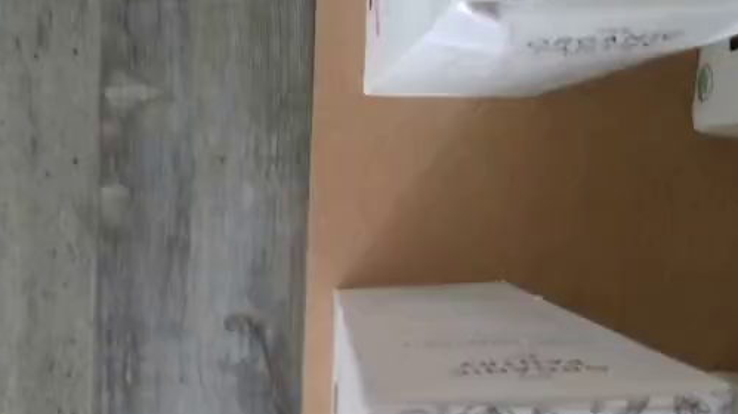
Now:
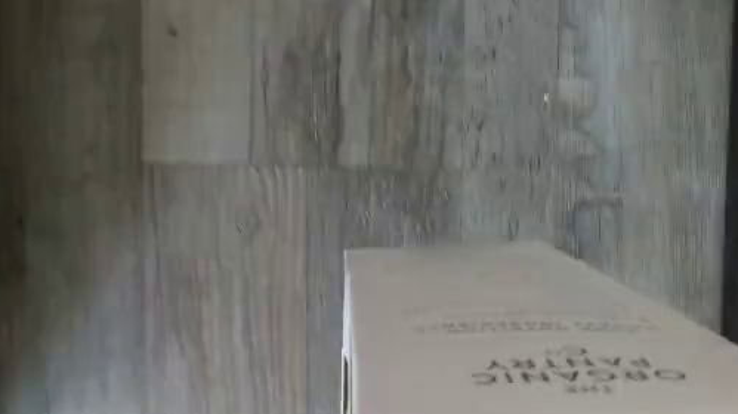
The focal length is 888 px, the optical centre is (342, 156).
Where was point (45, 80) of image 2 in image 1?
out of view
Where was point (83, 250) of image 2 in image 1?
out of view
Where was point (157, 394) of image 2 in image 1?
out of view
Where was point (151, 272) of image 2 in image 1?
out of view
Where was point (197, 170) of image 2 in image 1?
out of view
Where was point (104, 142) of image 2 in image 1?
out of view
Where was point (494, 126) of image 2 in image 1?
out of view
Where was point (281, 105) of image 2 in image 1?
out of view
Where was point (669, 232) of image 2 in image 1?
[245, 31]
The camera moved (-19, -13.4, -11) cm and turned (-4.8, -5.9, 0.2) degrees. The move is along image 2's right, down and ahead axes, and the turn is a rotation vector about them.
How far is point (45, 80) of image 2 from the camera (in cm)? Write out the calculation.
Match in image 1: out of view, so can't triangulate
Depth ~ 51.5 cm
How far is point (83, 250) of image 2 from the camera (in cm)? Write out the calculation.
Match in image 1: out of view, so can't triangulate
Depth ~ 52.0 cm
